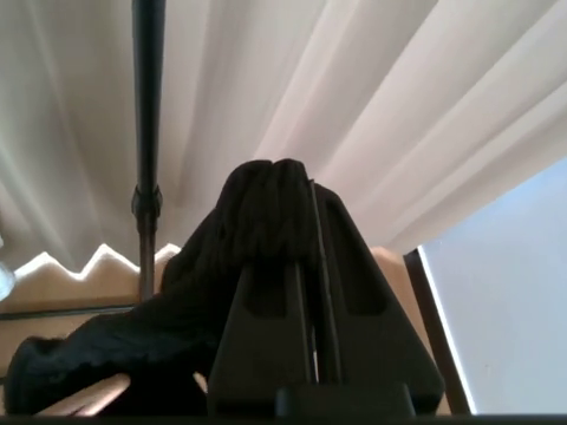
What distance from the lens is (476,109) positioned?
75.7 centimetres

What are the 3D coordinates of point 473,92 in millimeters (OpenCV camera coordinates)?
(342, -217, 705)

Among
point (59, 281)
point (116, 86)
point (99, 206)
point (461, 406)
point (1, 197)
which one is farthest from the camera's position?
point (461, 406)

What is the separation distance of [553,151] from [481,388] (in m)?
0.74

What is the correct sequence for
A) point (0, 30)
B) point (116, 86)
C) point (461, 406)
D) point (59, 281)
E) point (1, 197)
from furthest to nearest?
point (461, 406) → point (59, 281) → point (1, 197) → point (116, 86) → point (0, 30)

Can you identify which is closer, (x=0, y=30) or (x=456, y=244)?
(x=0, y=30)

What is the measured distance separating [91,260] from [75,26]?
2.785 ft

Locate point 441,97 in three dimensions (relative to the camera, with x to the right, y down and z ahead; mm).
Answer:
(284, -208, 703)

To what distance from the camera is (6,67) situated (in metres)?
0.49

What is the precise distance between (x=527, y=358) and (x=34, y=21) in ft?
4.28

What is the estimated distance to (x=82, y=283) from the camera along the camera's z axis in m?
1.14

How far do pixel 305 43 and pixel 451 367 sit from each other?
1.23m

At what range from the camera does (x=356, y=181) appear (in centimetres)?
94.0

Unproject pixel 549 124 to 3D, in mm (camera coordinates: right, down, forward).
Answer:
(594, -197, 873)

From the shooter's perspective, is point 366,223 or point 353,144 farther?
point 366,223

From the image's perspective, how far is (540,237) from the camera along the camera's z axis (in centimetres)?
102.7

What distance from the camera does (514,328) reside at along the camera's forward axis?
1100mm

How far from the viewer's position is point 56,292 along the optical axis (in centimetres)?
110.6

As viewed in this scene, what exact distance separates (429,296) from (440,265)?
137 mm

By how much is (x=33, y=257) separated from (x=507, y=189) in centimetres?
135.0

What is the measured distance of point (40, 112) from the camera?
1.940ft

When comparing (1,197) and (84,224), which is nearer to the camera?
(1,197)

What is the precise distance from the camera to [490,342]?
1.17 metres
